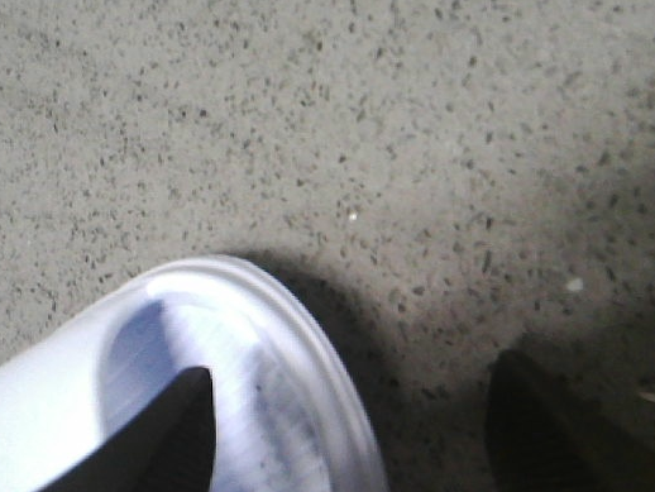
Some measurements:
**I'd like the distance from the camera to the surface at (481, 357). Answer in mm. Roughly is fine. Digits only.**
132

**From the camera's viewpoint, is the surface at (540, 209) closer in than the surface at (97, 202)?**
yep

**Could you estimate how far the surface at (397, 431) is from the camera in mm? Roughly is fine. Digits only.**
140

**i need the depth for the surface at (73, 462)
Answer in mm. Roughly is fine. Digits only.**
130

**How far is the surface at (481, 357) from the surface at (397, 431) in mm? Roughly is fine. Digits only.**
26

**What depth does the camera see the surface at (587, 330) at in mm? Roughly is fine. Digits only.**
121

